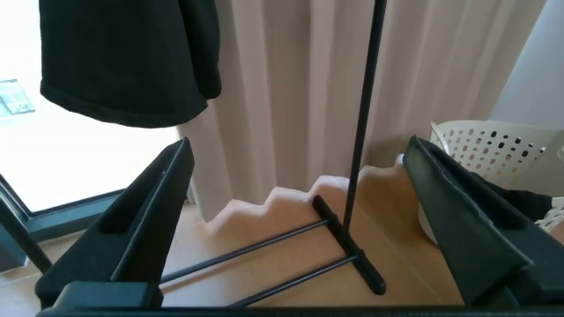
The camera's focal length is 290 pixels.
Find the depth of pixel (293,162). Close to 41.8 inches.
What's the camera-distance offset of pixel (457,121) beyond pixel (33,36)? Something like 9.1 inches.
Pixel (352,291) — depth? Roughly 32.8 inches.
